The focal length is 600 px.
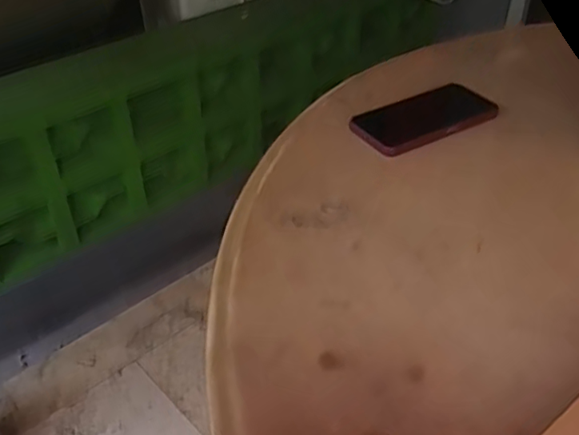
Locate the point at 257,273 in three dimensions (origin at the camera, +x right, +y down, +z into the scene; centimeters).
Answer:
(-2.6, 4.6, 49.7)

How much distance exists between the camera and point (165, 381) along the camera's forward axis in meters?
1.29

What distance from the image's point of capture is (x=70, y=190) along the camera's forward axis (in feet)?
4.85

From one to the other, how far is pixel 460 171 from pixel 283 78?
4.330 feet

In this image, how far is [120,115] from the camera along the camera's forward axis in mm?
1466

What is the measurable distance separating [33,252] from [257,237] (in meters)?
1.14

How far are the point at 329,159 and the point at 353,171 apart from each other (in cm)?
3.4

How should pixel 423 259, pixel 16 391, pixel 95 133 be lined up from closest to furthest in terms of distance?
pixel 423 259 < pixel 16 391 < pixel 95 133

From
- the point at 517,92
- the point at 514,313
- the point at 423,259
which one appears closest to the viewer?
the point at 514,313

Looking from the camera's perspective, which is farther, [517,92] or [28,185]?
[28,185]

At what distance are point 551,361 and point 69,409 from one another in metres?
1.10

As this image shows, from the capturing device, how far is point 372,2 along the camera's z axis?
6.659 feet

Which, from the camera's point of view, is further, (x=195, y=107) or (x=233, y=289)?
(x=195, y=107)

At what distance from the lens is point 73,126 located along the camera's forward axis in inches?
54.31

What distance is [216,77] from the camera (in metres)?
1.71

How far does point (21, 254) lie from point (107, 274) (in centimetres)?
23.4

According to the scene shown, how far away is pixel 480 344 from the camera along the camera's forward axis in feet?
1.45

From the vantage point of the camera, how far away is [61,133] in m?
1.36

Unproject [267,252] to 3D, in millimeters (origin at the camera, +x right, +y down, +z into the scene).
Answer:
(-19, 30, 516)

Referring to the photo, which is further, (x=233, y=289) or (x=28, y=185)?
(x=28, y=185)

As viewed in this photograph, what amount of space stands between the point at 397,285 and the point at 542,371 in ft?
0.41

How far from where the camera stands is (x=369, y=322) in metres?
0.46

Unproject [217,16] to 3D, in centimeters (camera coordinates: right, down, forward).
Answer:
(-20.1, -56.5, 168.0)
